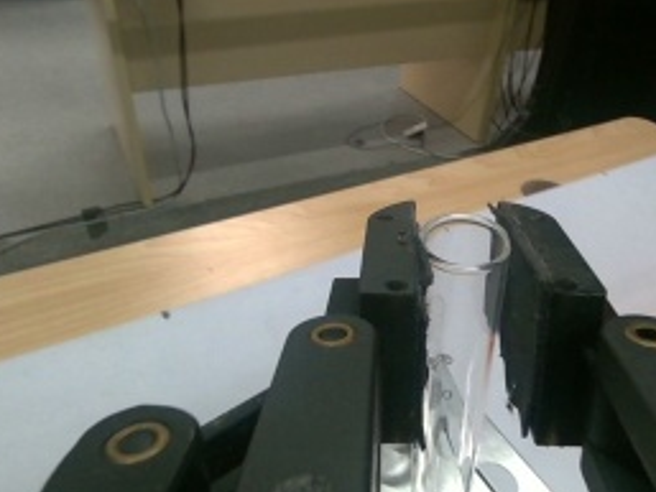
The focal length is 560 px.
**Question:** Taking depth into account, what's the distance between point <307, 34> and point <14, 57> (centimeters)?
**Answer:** Around 164.9 cm.

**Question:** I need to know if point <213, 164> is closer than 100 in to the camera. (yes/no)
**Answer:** yes

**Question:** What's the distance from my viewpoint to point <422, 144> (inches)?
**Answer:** Looks like 77.3 in.

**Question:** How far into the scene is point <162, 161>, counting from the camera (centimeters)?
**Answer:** The camera is 180.2 cm from point <162, 161>.

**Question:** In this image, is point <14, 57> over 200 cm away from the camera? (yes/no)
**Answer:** yes

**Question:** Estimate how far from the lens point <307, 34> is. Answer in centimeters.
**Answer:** Roughly 154.3 cm from the viewpoint.

